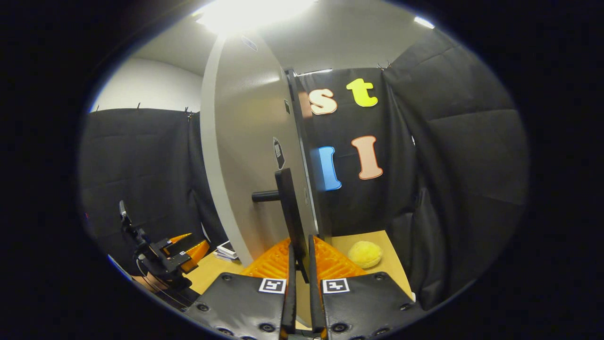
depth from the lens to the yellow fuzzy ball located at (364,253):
50.3 cm
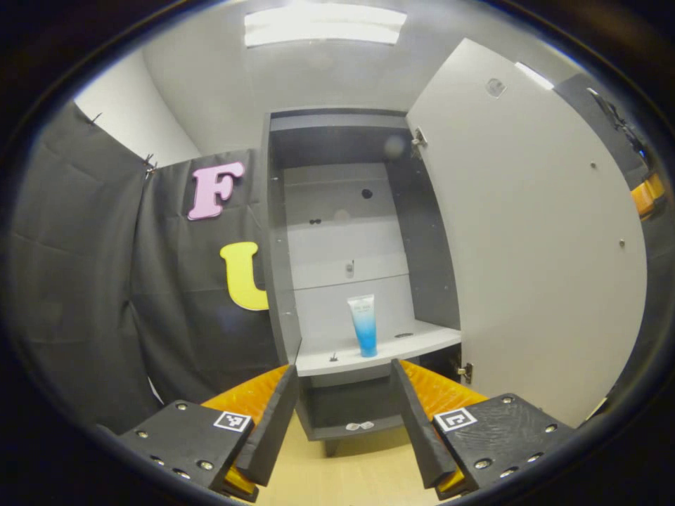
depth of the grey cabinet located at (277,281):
41.1 cm
